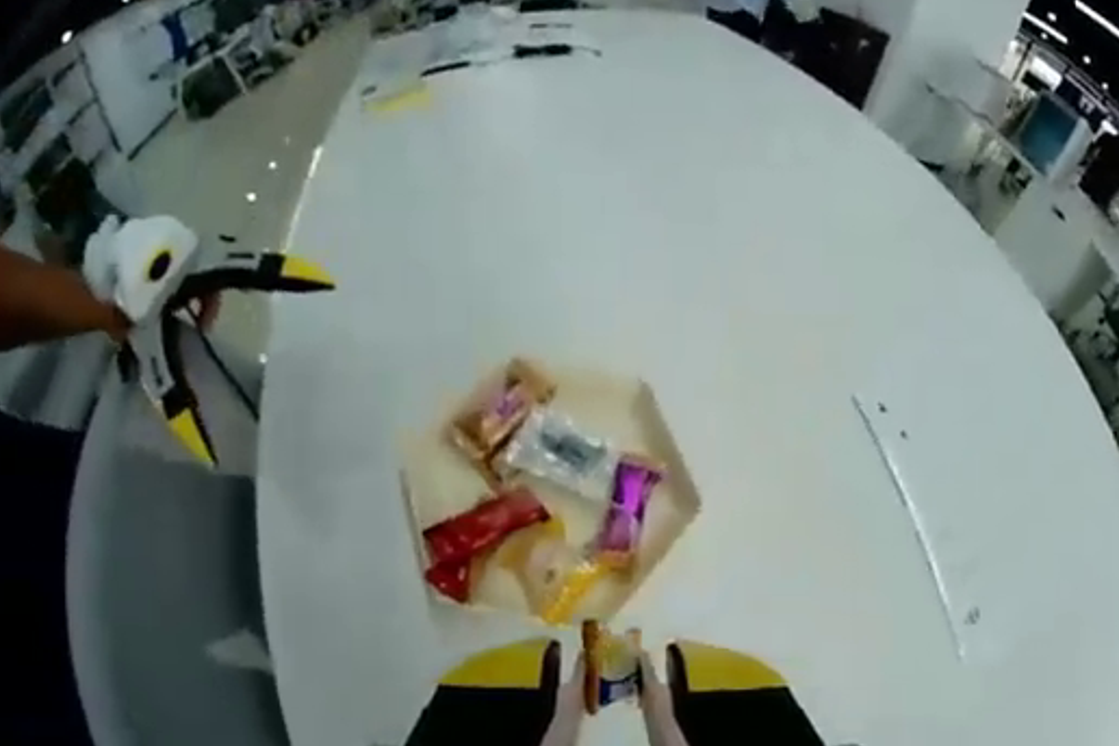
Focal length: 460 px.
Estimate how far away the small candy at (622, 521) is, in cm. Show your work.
True span ≈ 8.4 cm
Endpoints: (608, 565), (643, 460)
Span in pixels = √((643 − 608)² + (565 − 460)²) = 111 px
Depth = focal length × true span ÷ span in pixels = 460 × 8.4 ÷ 111 = 34.8 cm
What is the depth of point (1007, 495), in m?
0.383
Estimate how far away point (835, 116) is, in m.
0.759
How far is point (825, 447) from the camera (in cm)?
39.0
